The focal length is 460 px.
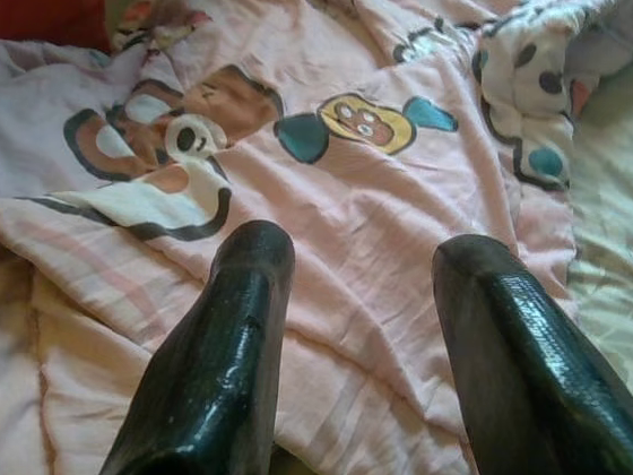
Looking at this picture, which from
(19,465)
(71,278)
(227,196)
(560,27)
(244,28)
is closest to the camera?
(19,465)

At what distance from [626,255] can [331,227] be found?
0.748 ft

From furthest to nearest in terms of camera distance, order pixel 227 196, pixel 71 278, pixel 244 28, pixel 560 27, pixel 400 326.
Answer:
pixel 244 28 > pixel 560 27 > pixel 227 196 > pixel 400 326 > pixel 71 278

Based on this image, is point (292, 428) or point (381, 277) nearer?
point (292, 428)

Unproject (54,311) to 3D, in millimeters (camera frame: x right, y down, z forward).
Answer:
(-122, 34, 214)

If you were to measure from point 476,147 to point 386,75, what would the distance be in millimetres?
116

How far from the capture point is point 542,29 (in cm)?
36.9

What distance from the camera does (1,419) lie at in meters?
0.185

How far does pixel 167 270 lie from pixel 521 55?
335 millimetres

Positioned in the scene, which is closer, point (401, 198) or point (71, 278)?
point (71, 278)

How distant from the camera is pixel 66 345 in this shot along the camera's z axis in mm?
207

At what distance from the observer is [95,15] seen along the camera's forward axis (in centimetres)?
58.2

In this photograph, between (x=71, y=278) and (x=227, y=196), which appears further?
(x=227, y=196)

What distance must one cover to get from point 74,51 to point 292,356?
482 mm

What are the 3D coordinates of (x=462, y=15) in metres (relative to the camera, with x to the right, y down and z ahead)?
(0.185, -0.281, 0.559)

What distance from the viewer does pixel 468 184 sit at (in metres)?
0.325

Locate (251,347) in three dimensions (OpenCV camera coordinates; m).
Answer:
(-0.009, 0.015, 0.062)

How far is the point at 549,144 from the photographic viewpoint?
360 millimetres

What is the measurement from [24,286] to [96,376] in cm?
6.0

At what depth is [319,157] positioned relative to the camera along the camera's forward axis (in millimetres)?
332

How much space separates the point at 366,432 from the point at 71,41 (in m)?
0.571

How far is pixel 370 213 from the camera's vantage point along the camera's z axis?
299mm

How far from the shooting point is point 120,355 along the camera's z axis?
0.678 ft
